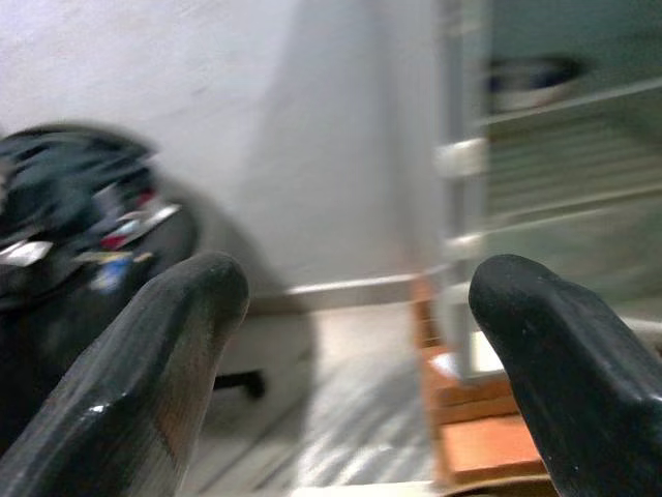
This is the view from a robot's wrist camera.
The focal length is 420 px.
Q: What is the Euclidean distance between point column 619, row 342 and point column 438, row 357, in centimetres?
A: 78.1 cm.
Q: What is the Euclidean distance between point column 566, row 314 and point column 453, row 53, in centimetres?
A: 40.0 cm.
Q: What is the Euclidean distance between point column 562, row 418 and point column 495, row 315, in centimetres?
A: 2.5 cm.
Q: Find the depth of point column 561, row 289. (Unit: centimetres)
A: 7.5 cm.
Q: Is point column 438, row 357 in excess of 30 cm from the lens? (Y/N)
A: Y.
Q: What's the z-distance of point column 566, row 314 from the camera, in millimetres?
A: 69 mm.
